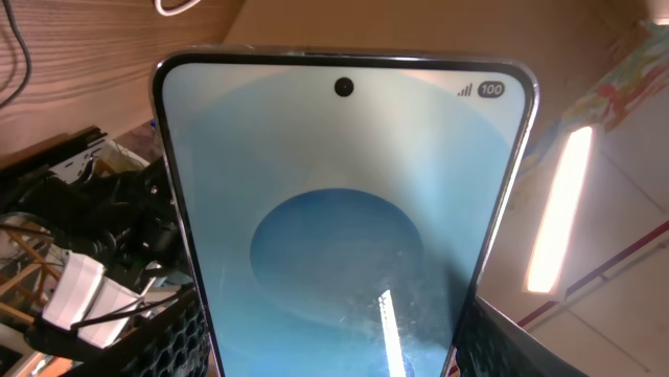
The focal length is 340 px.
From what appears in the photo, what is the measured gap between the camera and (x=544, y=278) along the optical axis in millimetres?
2517

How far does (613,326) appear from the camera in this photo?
2645 millimetres

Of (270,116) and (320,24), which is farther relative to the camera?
(320,24)

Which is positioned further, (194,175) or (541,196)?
(541,196)

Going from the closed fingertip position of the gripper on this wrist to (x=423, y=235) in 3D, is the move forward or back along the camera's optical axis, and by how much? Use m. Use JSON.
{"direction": "back", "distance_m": 0.019}

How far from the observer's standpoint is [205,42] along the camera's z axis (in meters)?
0.74

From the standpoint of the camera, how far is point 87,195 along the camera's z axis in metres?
0.46

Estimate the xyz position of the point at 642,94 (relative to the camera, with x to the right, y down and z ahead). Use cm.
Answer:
(220.6, -68.1, 240.5)

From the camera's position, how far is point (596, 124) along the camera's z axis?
260.9 cm

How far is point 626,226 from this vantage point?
8.309ft

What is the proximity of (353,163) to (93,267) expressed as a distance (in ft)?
1.68

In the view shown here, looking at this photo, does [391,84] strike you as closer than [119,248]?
Yes

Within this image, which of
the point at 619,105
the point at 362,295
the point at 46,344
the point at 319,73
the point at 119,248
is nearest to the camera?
the point at 319,73

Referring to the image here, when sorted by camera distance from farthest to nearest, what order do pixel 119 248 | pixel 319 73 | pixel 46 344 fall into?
pixel 46 344 → pixel 119 248 → pixel 319 73

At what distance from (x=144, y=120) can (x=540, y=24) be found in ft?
2.88

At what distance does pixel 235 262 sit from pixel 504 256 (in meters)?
3.10

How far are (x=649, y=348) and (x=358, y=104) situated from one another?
3.72 meters

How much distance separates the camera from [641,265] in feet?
8.29

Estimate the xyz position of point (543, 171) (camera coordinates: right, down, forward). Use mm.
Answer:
(1580, -142, 2553)

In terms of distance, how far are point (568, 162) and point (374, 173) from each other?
285.5 cm

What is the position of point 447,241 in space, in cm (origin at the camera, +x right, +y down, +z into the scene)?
(2.6, 1.2, 7.7)

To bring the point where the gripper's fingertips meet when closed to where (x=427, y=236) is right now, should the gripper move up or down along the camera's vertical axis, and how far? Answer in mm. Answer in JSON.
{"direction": "up", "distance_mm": 23}

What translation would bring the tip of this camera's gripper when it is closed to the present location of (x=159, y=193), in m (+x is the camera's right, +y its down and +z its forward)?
(-0.177, -0.030, 0.247)

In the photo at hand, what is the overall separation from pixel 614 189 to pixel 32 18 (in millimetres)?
3274

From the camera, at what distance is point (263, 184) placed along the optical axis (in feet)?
0.23

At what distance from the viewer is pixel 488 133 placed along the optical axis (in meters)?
0.07

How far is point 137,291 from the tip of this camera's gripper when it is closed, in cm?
46.1
